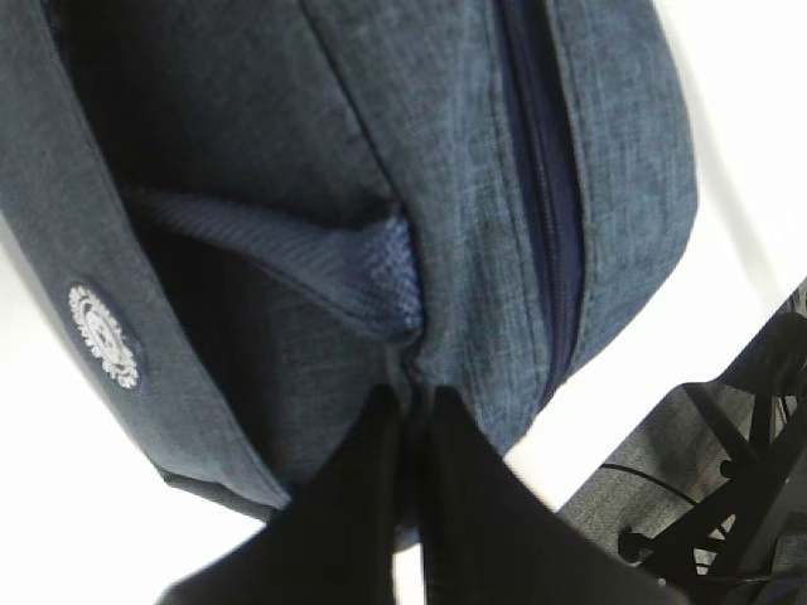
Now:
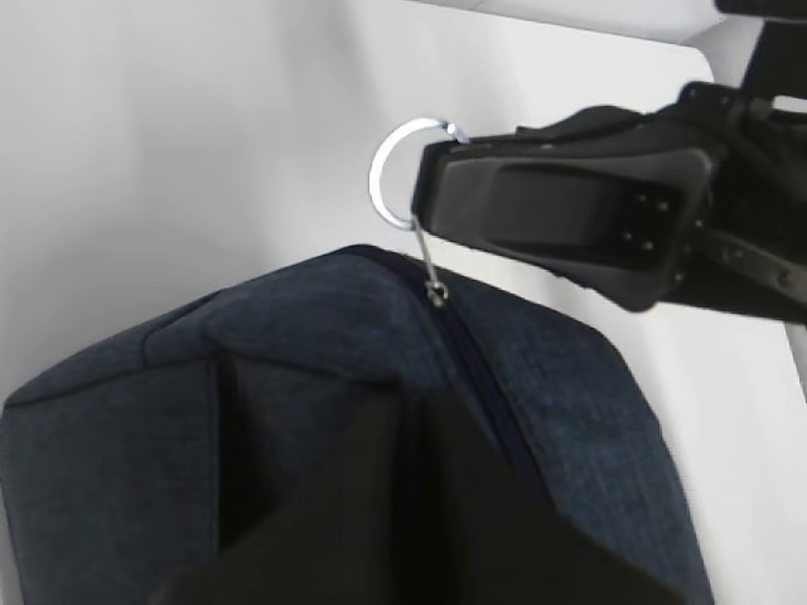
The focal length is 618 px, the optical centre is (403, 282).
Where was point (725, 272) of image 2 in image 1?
out of view
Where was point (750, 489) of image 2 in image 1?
[781, 104]
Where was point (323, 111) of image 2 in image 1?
out of view
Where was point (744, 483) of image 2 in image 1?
[773, 97]
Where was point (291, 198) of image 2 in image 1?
out of view
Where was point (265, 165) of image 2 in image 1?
out of view
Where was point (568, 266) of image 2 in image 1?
out of view
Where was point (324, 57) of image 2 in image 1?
out of view
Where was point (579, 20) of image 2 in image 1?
out of view
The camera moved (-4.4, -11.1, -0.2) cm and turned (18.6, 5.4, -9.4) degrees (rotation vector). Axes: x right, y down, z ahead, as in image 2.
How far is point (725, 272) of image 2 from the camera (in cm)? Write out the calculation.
Match in image 1: out of view, so can't triangulate
Estimated depth ~ 19.5 cm
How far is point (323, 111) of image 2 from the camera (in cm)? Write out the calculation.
Match in image 1: out of view, so can't triangulate
Estimated depth ~ 36.2 cm
